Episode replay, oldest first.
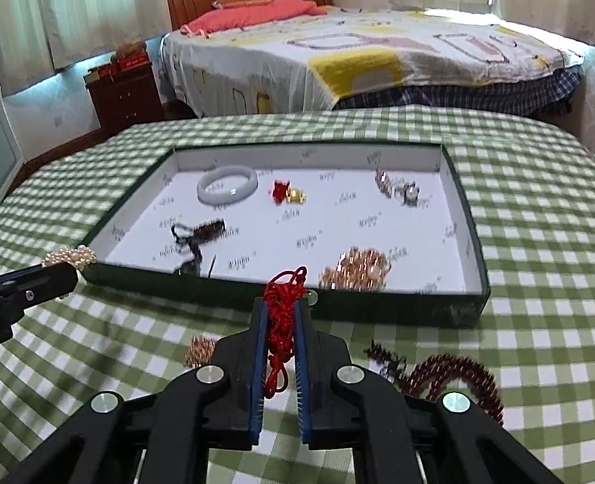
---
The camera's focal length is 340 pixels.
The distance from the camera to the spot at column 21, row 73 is 156.0cm.
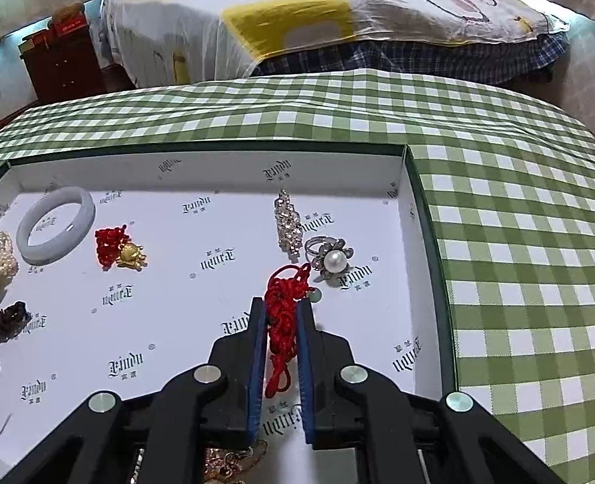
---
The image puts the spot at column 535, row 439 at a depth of 10.4cm.
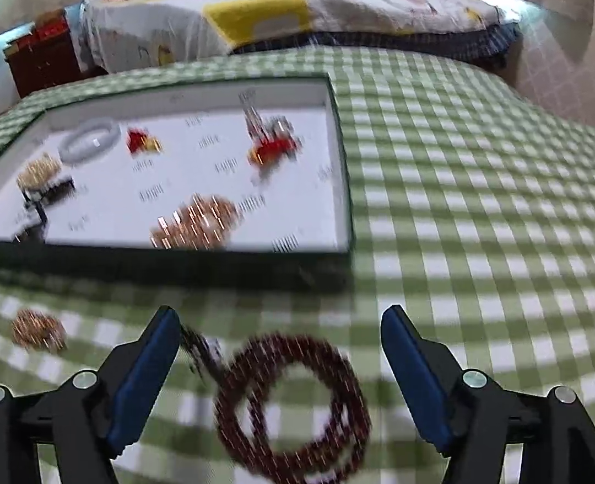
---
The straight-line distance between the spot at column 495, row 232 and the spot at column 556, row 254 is 5.2cm.
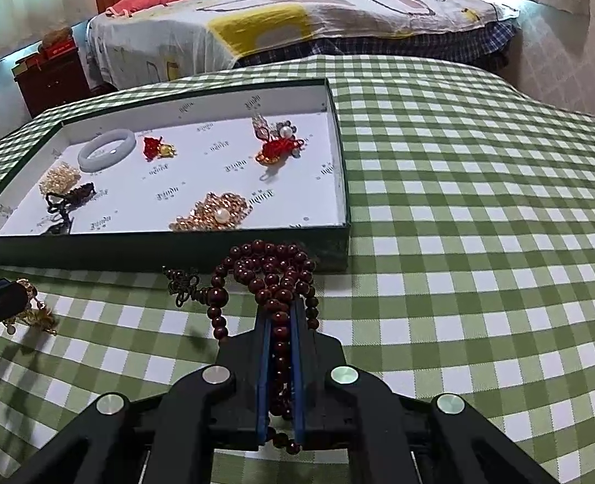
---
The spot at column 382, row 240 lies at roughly 20.5cm from the camera.
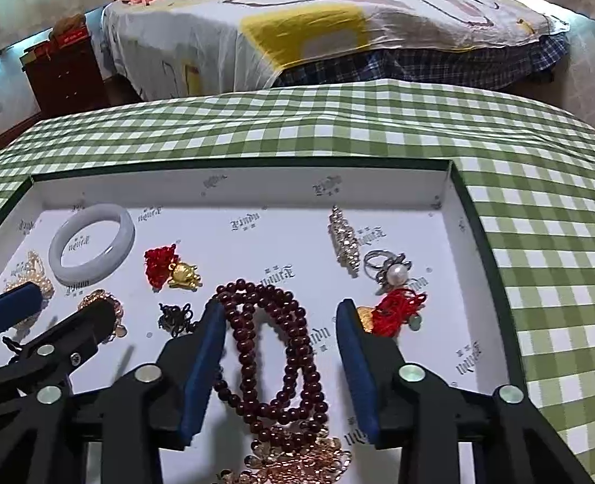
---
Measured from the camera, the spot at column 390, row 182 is 20.2cm away.
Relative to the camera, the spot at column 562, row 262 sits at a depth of 17.3cm.
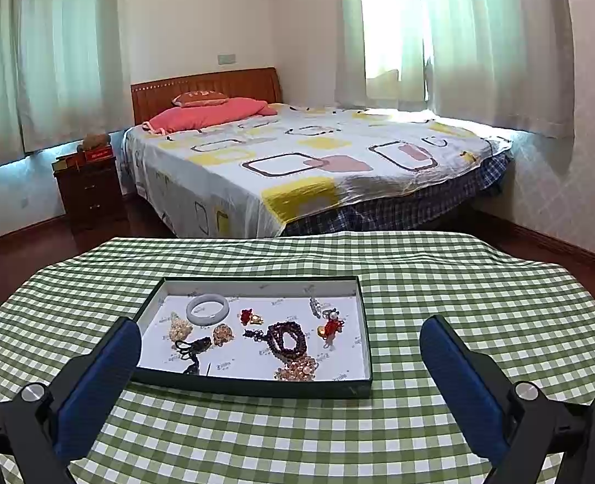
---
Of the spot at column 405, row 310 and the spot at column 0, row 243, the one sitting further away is the spot at column 0, row 243.
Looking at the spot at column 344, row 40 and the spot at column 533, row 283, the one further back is the spot at column 344, row 40.
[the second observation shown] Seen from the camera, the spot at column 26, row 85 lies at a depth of 161.2cm.
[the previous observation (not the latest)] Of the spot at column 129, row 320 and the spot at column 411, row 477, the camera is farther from the spot at column 129, row 320.
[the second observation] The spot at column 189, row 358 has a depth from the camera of 14.2cm.
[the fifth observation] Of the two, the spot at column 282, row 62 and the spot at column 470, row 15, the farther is the spot at column 470, row 15.
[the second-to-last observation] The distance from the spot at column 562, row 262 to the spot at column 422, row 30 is 57.7cm.
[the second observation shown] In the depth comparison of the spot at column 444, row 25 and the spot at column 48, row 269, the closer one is the spot at column 48, row 269.
